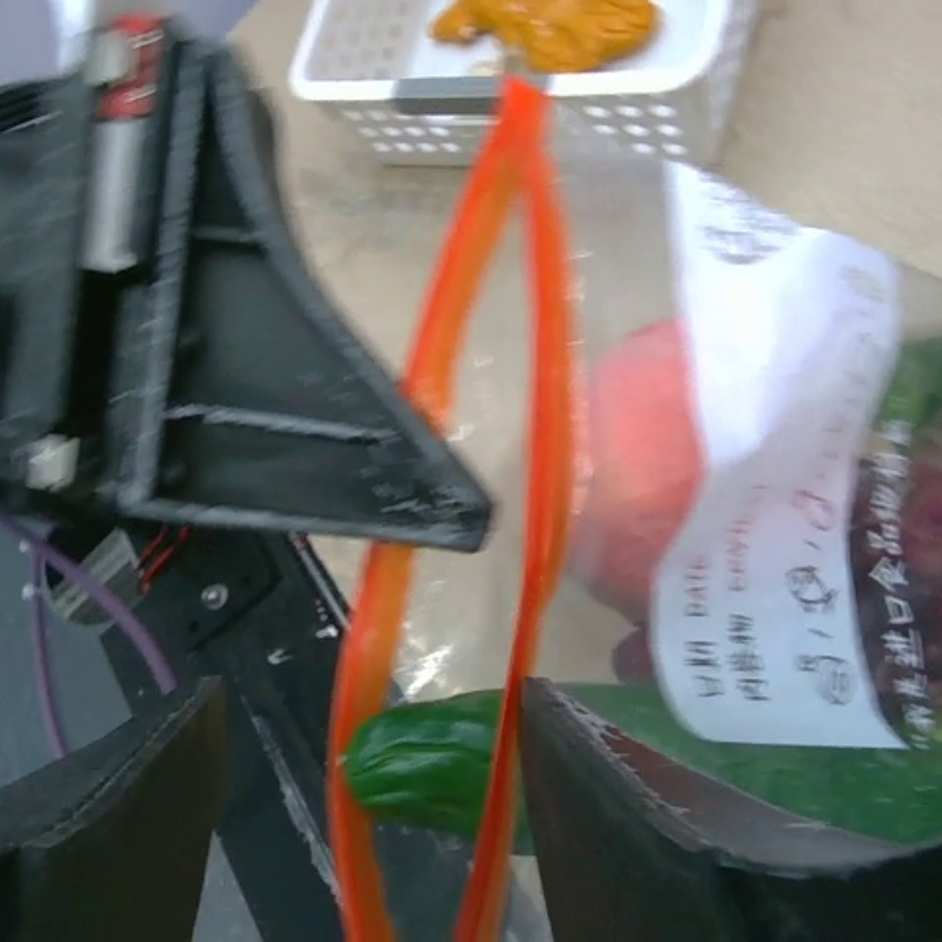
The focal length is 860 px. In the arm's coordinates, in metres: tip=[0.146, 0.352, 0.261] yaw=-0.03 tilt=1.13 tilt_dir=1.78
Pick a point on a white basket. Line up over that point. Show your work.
White basket: at (405, 87)
Where the gripper would land: (639, 743)
Offset right in the image ≈ -0.060 m
Offset up in the image ≈ 0.293 m
Image right, in the arm's axes = (cos(yaw), sin(yaw)) = (cos(-0.03), sin(-0.03)) = (1.000, -0.030)
Image up, in the arm's axes = (-sin(yaw), cos(yaw)) = (0.030, 1.000)
Move = offset right × image right + offset up × image up = -0.060 × (1.000, -0.030) + 0.293 × (0.030, 1.000) = (-0.051, 0.295) m
New position = tip + move = (0.146, 0.352) + (-0.051, 0.295) = (0.095, 0.647) m
Length of the move = √((-0.051)² + 0.295²) = 0.299 m
Lined up to begin with (within 0.02 m)? 0.299 ≥ 0.02, so no
